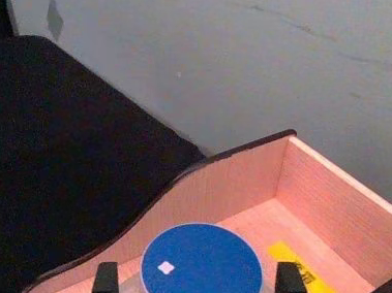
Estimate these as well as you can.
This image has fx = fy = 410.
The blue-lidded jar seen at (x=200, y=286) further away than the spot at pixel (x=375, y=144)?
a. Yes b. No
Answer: b. No
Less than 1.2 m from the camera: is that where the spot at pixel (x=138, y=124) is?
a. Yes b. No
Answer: a. Yes
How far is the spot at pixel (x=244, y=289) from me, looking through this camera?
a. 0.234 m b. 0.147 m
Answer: b. 0.147 m
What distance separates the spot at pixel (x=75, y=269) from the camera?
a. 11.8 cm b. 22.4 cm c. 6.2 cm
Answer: b. 22.4 cm
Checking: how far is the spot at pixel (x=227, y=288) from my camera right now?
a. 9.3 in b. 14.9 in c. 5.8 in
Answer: c. 5.8 in
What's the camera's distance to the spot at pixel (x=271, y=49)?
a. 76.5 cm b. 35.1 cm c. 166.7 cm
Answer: b. 35.1 cm
